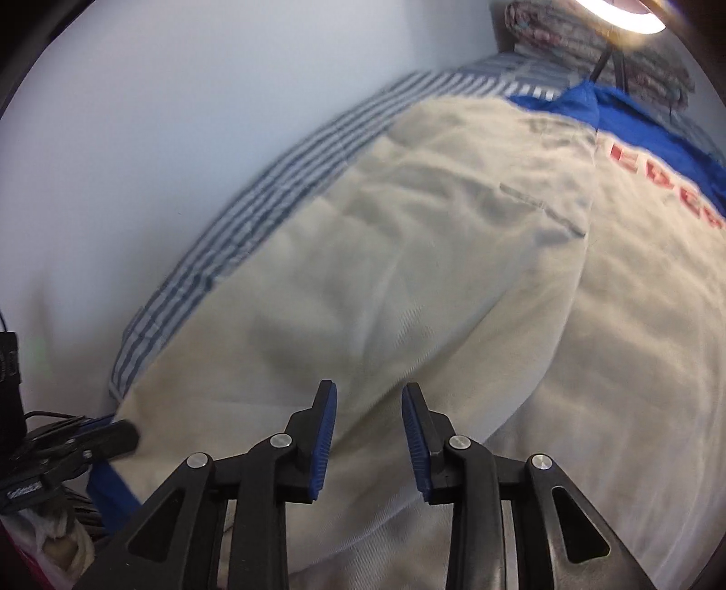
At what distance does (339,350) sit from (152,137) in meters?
0.309

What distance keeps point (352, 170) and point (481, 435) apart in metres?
0.234

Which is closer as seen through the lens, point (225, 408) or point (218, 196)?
point (225, 408)

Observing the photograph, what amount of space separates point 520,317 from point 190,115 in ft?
1.222

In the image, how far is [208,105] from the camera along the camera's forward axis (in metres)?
0.224

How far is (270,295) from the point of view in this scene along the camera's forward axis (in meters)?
0.173

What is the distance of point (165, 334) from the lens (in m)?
0.224

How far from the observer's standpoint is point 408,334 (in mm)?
138

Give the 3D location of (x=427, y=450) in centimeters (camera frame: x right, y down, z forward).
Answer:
(1.9, 3.8, 7.1)

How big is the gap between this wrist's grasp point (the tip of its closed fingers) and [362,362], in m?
0.016

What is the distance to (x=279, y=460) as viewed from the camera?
0.067 m

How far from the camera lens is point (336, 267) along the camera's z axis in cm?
17.2

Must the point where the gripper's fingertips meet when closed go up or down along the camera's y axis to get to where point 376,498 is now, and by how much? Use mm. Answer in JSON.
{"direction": "down", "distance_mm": 41}

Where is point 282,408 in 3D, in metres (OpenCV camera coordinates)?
(-0.041, 0.049, 0.138)

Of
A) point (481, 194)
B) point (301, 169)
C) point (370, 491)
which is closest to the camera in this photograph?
point (370, 491)

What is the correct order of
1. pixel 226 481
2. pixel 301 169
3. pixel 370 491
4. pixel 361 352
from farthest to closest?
pixel 301 169
pixel 361 352
pixel 370 491
pixel 226 481

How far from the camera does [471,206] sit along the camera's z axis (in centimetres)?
17.0

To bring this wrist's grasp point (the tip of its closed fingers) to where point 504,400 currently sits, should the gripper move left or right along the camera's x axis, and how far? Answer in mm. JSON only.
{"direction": "right", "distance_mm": 61}

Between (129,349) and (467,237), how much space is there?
329 mm

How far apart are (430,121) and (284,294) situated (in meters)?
0.242

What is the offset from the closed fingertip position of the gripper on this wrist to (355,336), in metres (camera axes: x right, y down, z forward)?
(-0.004, -0.026, 0.015)

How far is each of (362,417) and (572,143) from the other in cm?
33.1

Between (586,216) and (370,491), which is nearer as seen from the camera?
(370,491)

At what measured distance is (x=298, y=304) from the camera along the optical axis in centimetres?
16.3

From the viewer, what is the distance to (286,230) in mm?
207

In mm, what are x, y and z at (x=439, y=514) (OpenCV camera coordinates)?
(34, 86, 95)

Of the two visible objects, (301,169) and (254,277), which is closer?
(254,277)
